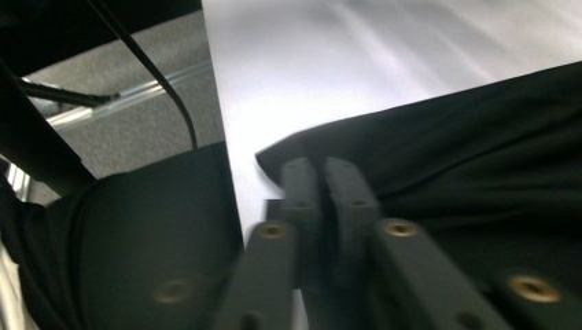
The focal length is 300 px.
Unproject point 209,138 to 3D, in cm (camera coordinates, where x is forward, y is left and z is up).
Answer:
(101.1, 27.5, 8.9)

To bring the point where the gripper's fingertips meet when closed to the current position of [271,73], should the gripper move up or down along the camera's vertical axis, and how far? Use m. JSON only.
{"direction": "up", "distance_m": 0.055}

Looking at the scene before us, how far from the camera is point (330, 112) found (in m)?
0.136

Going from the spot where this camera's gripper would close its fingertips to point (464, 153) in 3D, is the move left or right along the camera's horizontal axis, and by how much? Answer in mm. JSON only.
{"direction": "right", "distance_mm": 56}

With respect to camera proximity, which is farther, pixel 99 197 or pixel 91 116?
pixel 91 116

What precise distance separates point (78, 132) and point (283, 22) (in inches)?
50.70

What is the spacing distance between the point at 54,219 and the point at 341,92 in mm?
251

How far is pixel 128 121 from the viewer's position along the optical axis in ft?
3.782

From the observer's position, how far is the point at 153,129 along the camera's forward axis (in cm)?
110.9

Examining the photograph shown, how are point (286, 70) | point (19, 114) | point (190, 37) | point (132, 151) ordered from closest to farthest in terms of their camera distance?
point (286, 70)
point (19, 114)
point (132, 151)
point (190, 37)

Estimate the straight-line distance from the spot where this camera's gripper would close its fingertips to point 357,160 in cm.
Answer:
2.0

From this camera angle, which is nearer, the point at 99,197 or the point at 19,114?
the point at 99,197

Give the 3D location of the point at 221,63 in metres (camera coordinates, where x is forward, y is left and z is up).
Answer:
(0.168, 0.039, 0.057)

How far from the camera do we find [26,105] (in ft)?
1.171

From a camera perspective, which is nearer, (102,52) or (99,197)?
(99,197)

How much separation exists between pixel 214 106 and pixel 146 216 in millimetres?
901

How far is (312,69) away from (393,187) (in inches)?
3.28

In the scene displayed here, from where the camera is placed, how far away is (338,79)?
0.491 ft

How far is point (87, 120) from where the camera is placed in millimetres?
1193

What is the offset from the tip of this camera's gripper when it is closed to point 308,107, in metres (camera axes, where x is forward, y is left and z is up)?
(0.028, 0.001, 0.033)

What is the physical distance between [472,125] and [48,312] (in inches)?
10.51

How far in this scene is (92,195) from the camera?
25.2 centimetres

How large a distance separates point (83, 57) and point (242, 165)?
1.704m

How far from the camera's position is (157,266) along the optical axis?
7.98 inches

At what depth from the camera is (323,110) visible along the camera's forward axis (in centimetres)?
13.7

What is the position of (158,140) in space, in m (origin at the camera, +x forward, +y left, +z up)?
(1.077, 0.477, 0.085)

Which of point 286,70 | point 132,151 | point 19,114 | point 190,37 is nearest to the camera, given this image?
point 286,70
